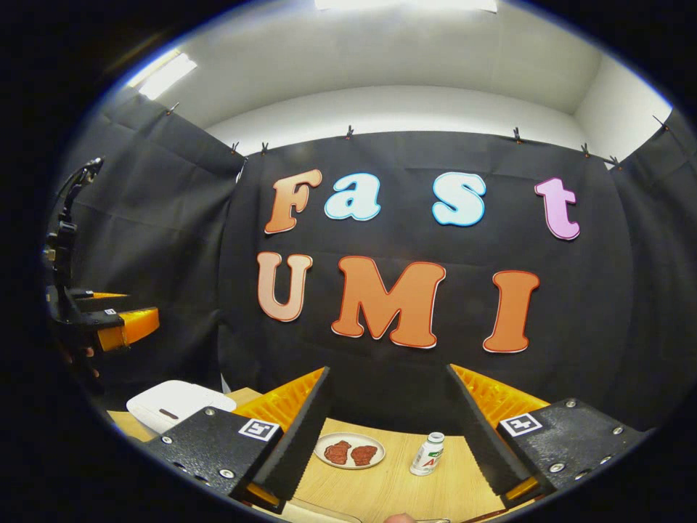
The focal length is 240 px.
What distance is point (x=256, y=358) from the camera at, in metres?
Looks like 0.893 m.

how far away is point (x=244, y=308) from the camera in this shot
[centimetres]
Roughly 96.4 cm.

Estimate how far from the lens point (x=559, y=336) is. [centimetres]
Roughly 47.2 cm.

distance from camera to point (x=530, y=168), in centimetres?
Close to 61.8 cm.

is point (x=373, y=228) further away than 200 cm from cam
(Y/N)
N

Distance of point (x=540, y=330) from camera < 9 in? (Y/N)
N

